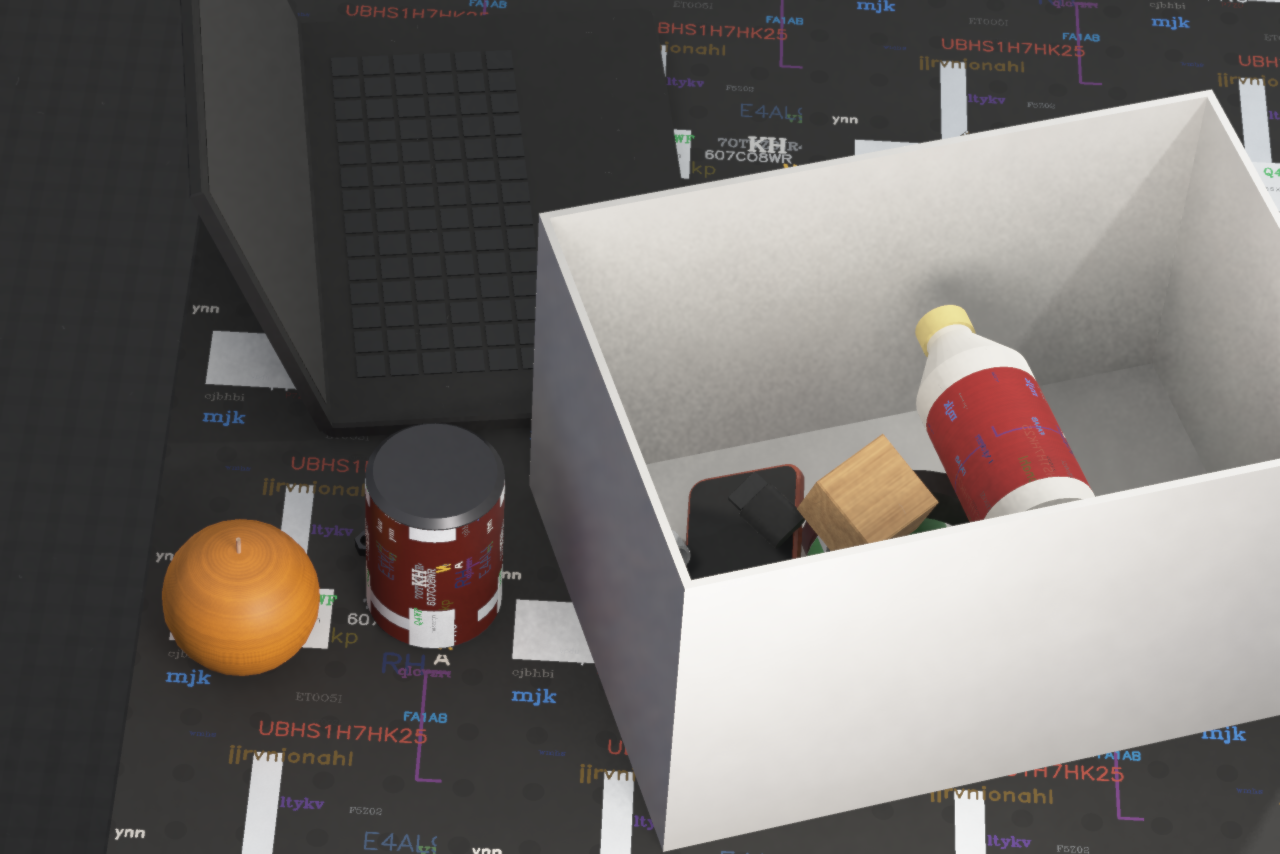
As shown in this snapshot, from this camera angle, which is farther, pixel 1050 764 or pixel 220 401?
pixel 220 401

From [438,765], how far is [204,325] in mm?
344

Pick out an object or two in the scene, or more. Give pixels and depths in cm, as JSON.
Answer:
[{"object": "can", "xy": [434, 535], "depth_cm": 212.3}, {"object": "block", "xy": [867, 499], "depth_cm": 208.0}]

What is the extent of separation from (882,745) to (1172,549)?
0.19 m

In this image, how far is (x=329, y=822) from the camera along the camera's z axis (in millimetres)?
2123

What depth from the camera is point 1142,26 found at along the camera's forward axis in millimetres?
2551

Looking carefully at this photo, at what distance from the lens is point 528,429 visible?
230.8 cm

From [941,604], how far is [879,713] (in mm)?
86

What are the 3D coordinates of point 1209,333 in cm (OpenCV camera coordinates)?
(31.8, -5.2, 225.9)

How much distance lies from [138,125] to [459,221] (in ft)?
4.61

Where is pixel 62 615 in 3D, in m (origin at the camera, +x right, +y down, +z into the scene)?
(-0.481, 0.157, 3.366)

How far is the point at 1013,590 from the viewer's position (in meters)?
2.04

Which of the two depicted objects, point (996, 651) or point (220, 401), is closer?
point (996, 651)

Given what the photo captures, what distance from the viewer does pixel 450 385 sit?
2.31 m

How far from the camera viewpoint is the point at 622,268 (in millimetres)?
2160

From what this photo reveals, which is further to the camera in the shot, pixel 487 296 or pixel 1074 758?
pixel 487 296

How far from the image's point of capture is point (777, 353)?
2.25 metres

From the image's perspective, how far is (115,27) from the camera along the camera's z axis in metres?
3.83
